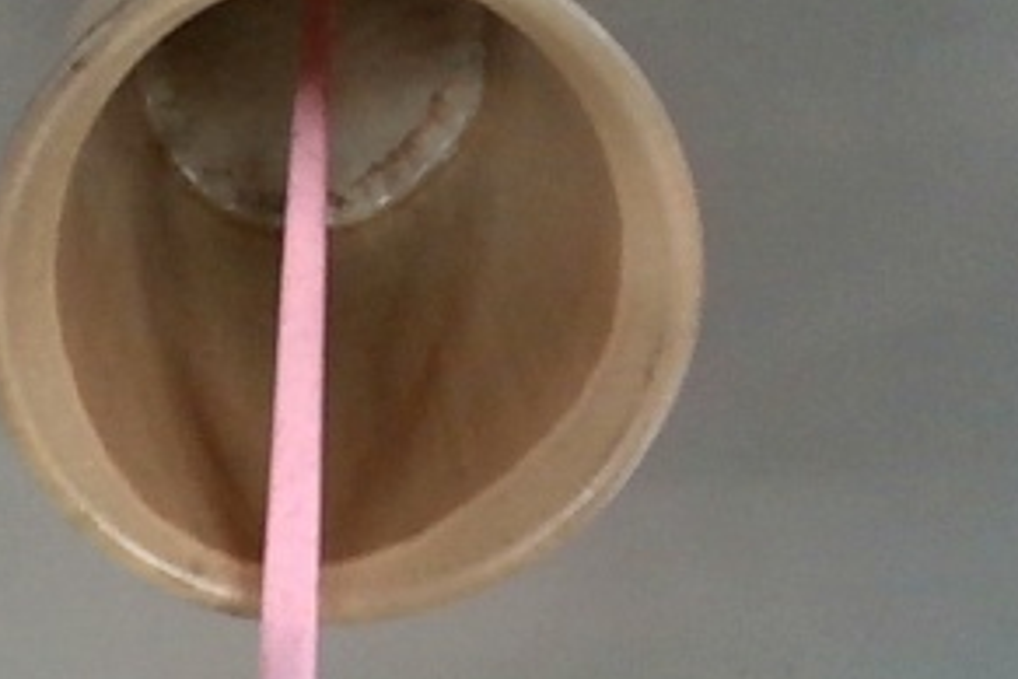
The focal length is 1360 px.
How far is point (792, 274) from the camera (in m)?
0.291
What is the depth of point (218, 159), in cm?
25.6
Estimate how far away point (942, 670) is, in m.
0.342
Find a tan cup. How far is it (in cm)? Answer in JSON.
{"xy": [515, 211], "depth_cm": 21.1}
